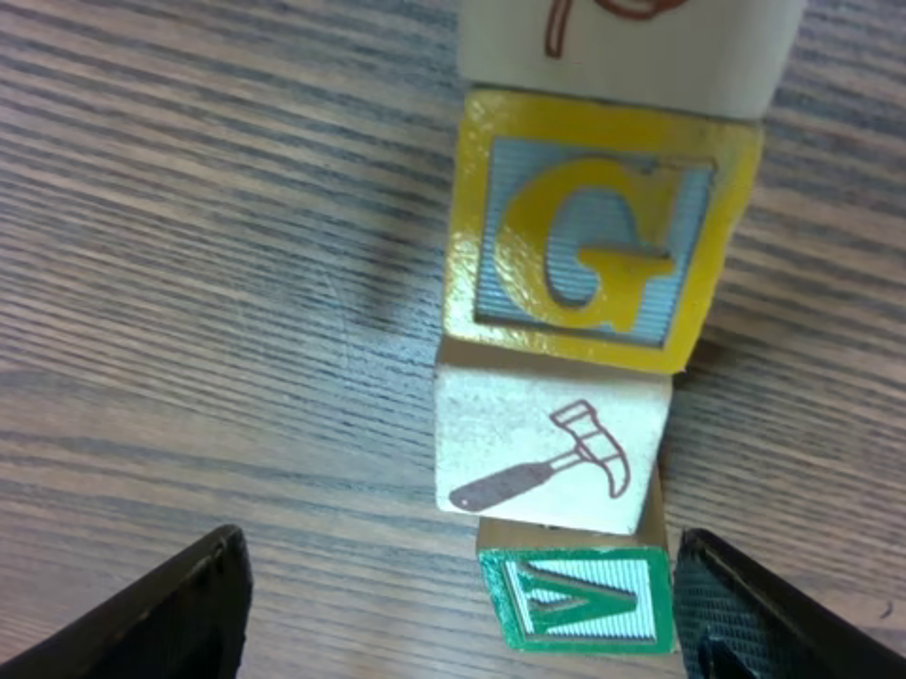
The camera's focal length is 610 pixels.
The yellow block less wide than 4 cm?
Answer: Yes
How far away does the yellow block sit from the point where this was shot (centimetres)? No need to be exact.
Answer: 6 cm
